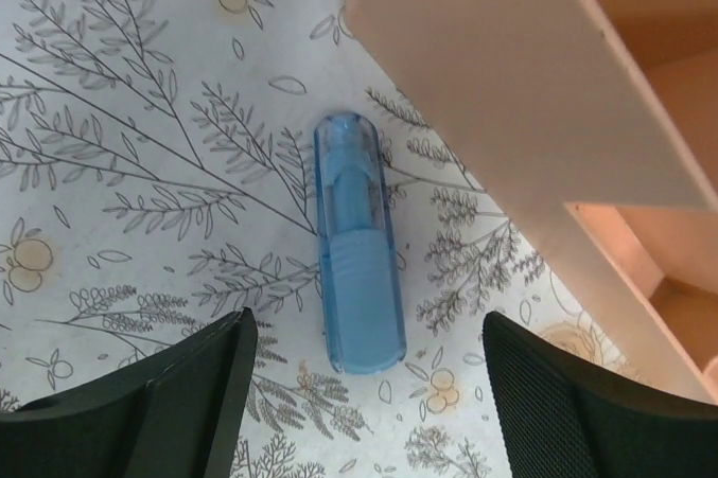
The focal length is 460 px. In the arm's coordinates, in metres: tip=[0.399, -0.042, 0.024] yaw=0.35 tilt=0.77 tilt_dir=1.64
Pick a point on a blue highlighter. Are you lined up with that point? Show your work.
Blue highlighter: pixel (356, 265)
Where the gripper would land if lowered straight down: (366, 316)
Offset right in the picture: about -0.003 m
Offset up in the picture: about 0.017 m
Picture right, in the arm's axes = (cos(yaw), sin(yaw)) = (cos(0.35), sin(0.35)) = (0.939, 0.343)
Picture up, in the arm's axes = (-sin(yaw), cos(yaw)) = (-0.343, 0.939)
Move = offset right * picture right + offset up * picture up = -0.003 * (0.939, 0.343) + 0.017 * (-0.343, 0.939) = (-0.009, 0.015) m
Target = tip + move = (0.399, -0.042) + (-0.009, 0.015) = (0.390, -0.027) m
Length of the move = sqrt((-0.009)^2 + 0.015^2) = 0.017 m
Lined up (within 0.02 m)? 0.017 < 0.02, so yes
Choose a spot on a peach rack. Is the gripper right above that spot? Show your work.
Peach rack: pixel (515, 95)
Where the gripper would land if lowered straight down: (366, 316)
Offset right in the picture: about 0.025 m
Offset up in the picture: about 0.062 m
Picture right, in the arm's axes = (cos(yaw), sin(yaw)) = (cos(0.35), sin(0.35)) = (0.939, 0.343)
Picture up, in the arm's axes = (-sin(yaw), cos(yaw)) = (-0.343, 0.939)
Move = offset right * picture right + offset up * picture up = 0.025 * (0.939, 0.343) + 0.062 * (-0.343, 0.939) = (0.002, 0.067) m
Target = tip + move = (0.399, -0.042) + (0.002, 0.067) = (0.401, 0.025) m
Length of the move = sqrt(0.002^2 + 0.067^2) = 0.067 m
Lined up (within 0.02 m)? 0.067 >= 0.02, so no
